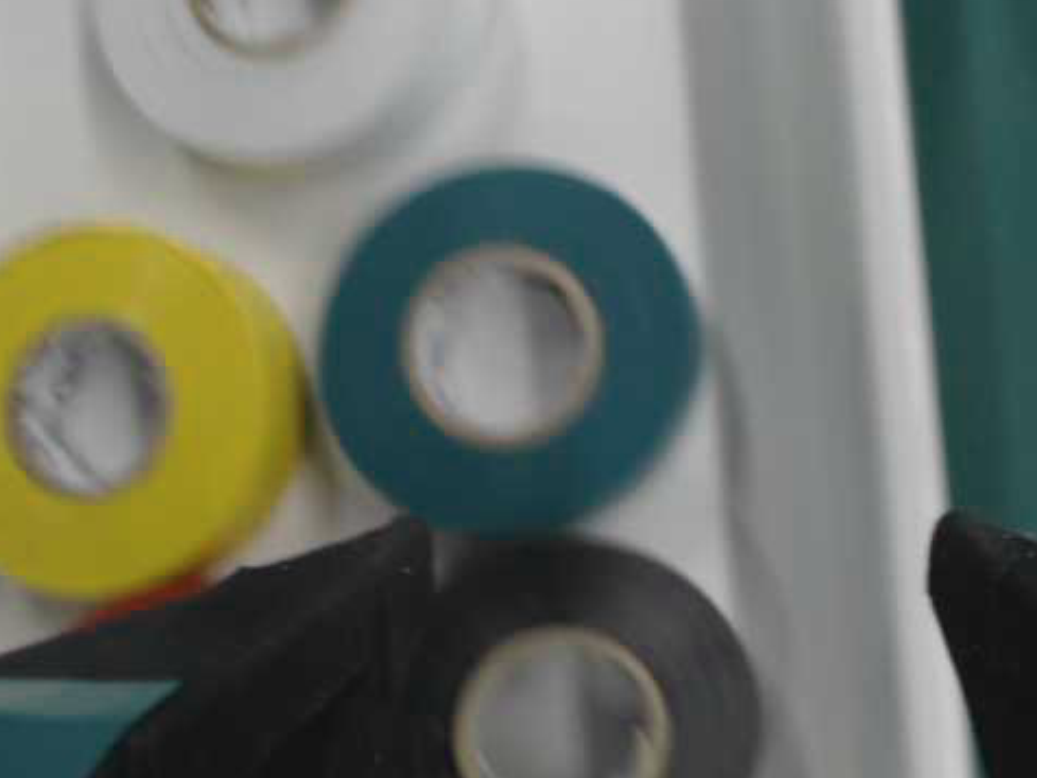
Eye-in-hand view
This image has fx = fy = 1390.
width of the blue roll at (462, 482) (millimetres)?
Just about 71 mm.

